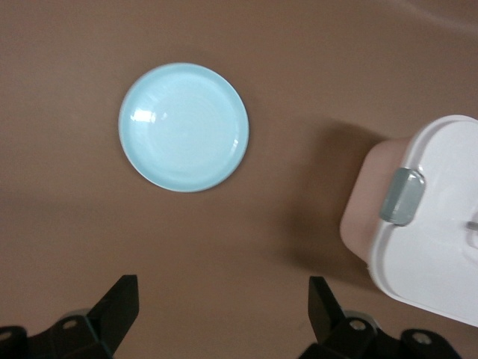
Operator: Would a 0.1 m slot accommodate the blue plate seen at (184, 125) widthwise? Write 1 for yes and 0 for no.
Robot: 0
